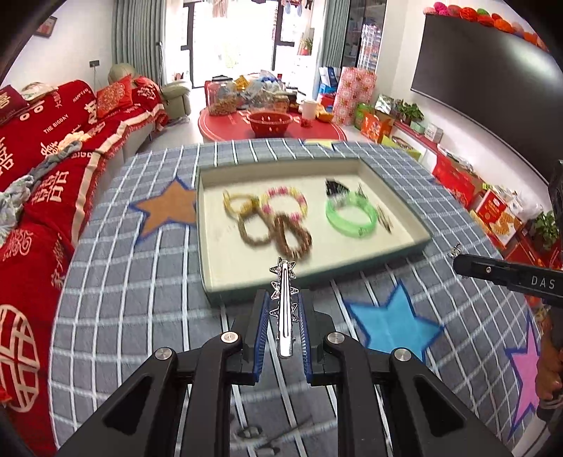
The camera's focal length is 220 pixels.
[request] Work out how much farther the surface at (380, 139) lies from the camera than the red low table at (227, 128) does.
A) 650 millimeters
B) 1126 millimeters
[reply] B
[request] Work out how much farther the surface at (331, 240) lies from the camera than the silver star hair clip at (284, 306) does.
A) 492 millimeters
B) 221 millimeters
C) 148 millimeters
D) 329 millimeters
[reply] C
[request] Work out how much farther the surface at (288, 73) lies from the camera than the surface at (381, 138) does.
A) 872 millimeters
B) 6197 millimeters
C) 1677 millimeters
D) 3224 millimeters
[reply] C
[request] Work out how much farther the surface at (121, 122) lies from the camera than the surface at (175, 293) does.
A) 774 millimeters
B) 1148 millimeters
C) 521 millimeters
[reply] A
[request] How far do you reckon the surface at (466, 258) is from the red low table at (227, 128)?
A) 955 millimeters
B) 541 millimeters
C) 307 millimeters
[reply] A
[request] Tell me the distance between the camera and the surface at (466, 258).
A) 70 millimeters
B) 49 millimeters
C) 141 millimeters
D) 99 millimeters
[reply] C
